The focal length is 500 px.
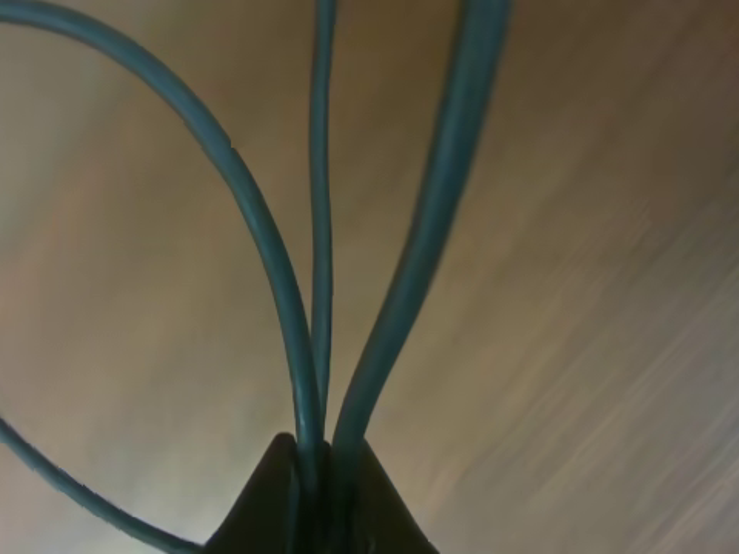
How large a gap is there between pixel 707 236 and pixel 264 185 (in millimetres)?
260

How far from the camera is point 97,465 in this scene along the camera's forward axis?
321 millimetres

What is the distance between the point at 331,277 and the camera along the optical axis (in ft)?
1.030

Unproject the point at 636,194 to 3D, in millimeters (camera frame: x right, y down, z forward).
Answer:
(144, -45, 282)

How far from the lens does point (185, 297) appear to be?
0.337 metres

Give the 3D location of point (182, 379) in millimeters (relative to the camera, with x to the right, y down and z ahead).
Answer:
(-125, 68, 322)

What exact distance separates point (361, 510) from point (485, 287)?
0.765ft

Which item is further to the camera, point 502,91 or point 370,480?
point 502,91

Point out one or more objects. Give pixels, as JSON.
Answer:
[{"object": "looped cord", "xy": [430, 231]}]

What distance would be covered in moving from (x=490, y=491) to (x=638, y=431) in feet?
0.254

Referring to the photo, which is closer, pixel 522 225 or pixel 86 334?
pixel 522 225

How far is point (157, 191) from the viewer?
0.366 metres

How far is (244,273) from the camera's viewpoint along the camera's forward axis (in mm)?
330

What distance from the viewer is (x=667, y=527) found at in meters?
0.242

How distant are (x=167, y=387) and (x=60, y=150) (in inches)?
8.95

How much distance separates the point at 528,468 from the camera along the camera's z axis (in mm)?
261

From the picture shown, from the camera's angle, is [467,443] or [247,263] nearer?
[467,443]

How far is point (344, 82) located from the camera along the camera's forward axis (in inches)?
13.72
